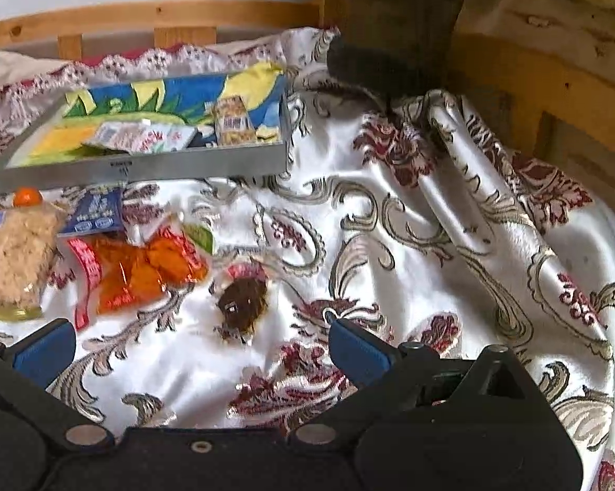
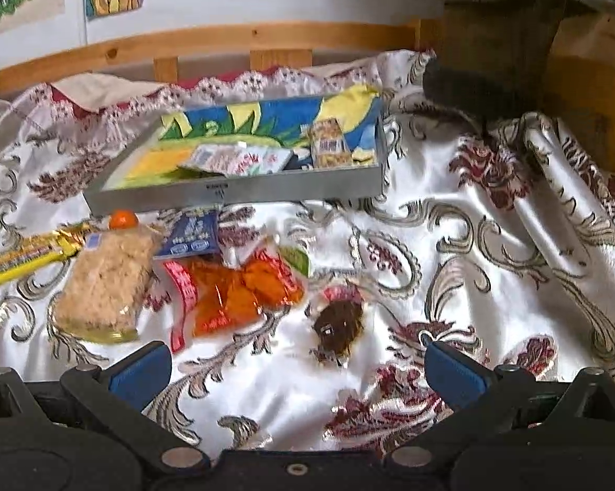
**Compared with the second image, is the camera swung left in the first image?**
no

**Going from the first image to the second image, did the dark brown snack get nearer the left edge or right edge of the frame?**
right edge

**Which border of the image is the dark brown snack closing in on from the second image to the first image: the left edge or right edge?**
left edge

